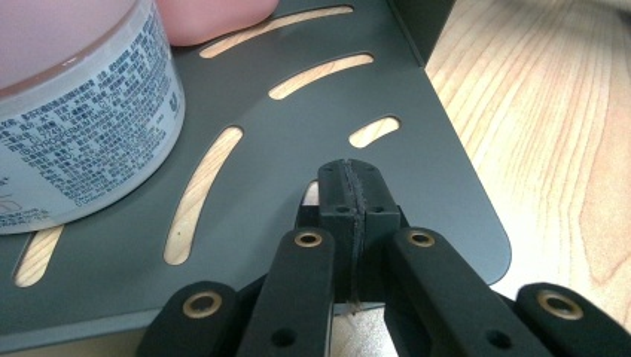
[request] camera distance: the spot at column 277, row 43 less than the spot at column 148, row 52? (Y/N)
[reply] N
[request] Which is farther out, the spot at column 302, row 311 or the spot at column 515, row 133? Use a full sentence.
[reply] As for the spot at column 302, row 311 and the spot at column 515, row 133, the farther away is the spot at column 515, row 133.
[request] Depth estimate for the spot at column 459, row 84, please. [metres] Use a full sentence.
[reply] The camera's distance to the spot at column 459, row 84 comes out to 0.157 m.
[request] Which is at a greater distance from the camera, the spot at column 555, row 125 or the spot at column 526, row 17? Use a full sentence.
[reply] Between the spot at column 555, row 125 and the spot at column 526, row 17, the object deeper in the scene is the spot at column 526, row 17.
